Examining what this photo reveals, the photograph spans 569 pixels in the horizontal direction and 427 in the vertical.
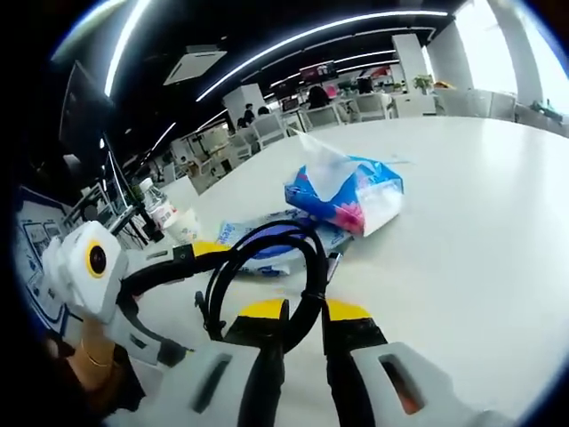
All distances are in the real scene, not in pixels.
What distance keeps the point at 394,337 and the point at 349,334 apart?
0.286 ft

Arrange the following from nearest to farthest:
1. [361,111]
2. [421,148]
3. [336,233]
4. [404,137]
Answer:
[336,233], [421,148], [404,137], [361,111]

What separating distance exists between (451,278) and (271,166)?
613 millimetres

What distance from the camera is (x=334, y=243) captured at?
0.20 meters

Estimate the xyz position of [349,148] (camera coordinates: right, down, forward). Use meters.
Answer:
(0.158, -0.214, 0.540)

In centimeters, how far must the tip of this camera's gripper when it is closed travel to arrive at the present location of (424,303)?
10.3

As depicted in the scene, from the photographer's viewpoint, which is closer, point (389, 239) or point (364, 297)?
point (364, 297)

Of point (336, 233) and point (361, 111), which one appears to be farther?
point (361, 111)

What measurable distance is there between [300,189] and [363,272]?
0.13m

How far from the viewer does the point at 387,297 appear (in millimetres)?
150

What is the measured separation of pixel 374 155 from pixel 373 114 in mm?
2419

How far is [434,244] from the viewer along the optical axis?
172 millimetres

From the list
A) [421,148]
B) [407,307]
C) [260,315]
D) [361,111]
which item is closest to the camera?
[260,315]

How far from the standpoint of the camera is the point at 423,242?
181mm

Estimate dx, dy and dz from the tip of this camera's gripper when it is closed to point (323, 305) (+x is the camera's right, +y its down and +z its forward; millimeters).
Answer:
(4, -2, -24)

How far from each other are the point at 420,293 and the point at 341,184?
14.0cm

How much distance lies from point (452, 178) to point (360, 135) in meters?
0.45

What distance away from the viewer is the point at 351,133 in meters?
0.69

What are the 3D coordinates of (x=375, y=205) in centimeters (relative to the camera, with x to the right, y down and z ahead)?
(8.1, -1.2, 18.6)

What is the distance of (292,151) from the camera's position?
73.0cm

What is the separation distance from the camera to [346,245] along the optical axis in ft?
0.70

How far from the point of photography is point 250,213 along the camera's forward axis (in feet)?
1.27

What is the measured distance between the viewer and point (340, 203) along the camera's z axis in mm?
194

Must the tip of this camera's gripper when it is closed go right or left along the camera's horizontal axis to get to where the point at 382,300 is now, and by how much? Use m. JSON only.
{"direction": "right", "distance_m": 0.067}

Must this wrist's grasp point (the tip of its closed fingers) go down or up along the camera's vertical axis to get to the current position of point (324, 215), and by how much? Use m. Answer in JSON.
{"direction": "up", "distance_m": 0.057}

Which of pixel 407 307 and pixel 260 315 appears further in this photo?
pixel 407 307

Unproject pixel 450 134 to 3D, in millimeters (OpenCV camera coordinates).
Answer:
(484, -264, 411)
